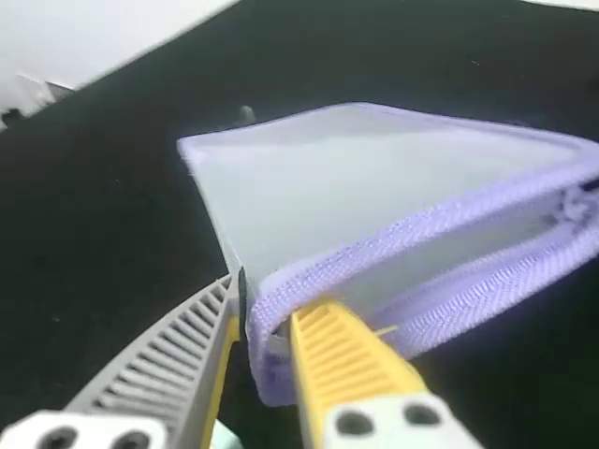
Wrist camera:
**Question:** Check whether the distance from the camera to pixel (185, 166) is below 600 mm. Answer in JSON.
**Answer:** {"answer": true}

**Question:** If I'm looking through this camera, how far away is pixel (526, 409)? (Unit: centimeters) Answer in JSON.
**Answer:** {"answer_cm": 17.5}

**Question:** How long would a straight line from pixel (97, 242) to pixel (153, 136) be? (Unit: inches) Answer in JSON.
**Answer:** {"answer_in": 4.6}

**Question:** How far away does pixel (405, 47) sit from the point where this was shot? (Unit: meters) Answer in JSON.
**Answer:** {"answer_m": 0.448}

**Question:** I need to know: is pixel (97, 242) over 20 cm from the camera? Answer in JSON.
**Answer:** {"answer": true}

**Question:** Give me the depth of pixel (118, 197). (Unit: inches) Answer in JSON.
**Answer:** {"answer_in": 12.3}

